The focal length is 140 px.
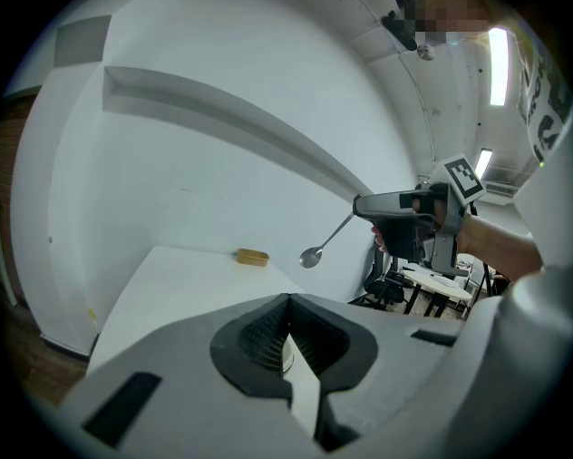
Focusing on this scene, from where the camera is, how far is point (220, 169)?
0.636 metres

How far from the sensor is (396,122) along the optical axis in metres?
1.656

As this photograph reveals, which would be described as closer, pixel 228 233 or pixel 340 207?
pixel 228 233

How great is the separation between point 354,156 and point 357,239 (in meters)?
0.974

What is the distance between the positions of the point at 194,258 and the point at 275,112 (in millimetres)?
834

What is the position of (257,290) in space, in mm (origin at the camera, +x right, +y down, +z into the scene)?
(-110, 237, 496)

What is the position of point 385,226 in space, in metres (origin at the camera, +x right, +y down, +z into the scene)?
(0.150, -0.005, 0.180)

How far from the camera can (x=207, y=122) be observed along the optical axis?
0.537 m

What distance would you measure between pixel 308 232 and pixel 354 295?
1545 mm

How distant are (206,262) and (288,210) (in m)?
0.592

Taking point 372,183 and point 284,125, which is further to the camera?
point 372,183

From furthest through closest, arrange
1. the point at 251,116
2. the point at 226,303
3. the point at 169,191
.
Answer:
the point at 251,116, the point at 169,191, the point at 226,303

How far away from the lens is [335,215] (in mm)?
1228

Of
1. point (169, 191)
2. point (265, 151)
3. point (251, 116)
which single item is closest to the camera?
point (169, 191)

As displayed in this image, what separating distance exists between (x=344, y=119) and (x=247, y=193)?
1034mm

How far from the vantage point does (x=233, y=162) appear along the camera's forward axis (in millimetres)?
664

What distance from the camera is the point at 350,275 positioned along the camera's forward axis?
163.7 cm

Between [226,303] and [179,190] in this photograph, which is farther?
[179,190]

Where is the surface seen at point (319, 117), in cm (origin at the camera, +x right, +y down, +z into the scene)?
(22.4, -76.2, 76.1)

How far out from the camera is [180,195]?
55.4cm

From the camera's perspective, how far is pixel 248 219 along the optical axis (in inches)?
30.52

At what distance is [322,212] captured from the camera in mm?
1114

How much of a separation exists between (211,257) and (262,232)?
330 mm
